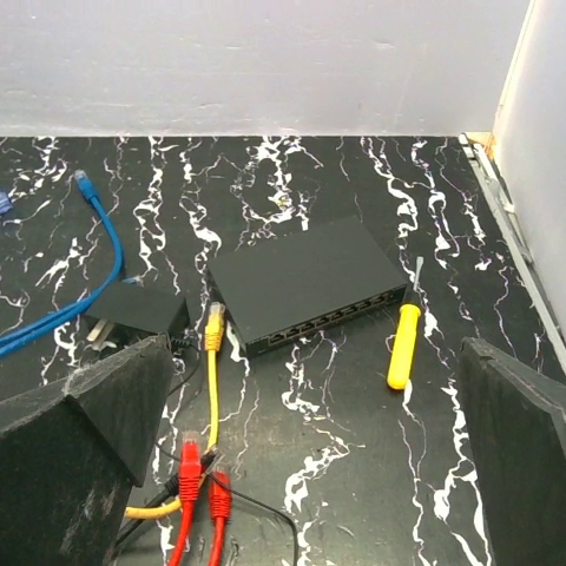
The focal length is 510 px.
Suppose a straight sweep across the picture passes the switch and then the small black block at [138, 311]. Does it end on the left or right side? Left.
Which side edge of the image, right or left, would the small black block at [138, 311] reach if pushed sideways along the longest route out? Right.
